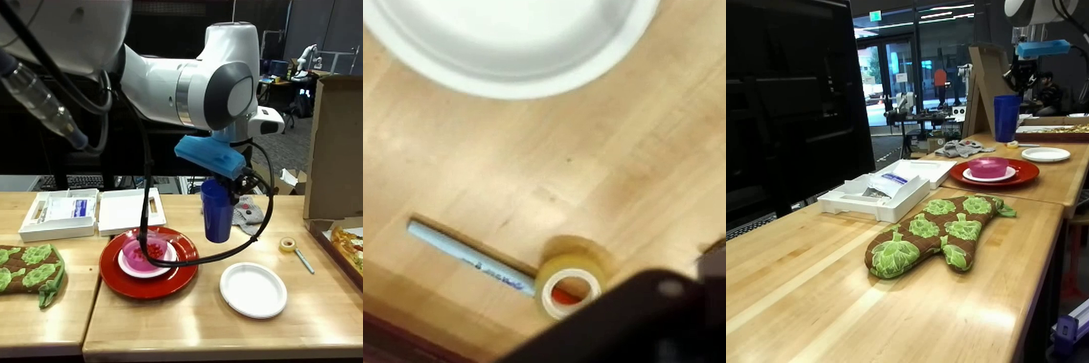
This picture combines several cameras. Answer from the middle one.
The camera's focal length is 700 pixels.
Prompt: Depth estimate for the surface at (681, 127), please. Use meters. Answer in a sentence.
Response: The surface at (681, 127) is at a depth of 0.383 meters.

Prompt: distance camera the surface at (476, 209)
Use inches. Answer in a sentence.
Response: Along the camera's viewing axis, the surface at (476, 209) is 17.0 inches out.

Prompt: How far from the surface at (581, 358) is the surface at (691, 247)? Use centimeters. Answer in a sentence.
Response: The surface at (691, 247) and the surface at (581, 358) sit about 34.1 centimeters from each other.

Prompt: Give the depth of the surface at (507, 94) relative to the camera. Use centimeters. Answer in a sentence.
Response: The surface at (507, 94) lies at roughly 36.1 centimeters from the camera.

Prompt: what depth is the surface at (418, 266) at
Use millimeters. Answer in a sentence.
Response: The z-distance from the camera to the surface at (418, 266) is 466 millimeters.

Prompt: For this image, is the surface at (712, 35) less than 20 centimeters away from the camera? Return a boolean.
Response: False

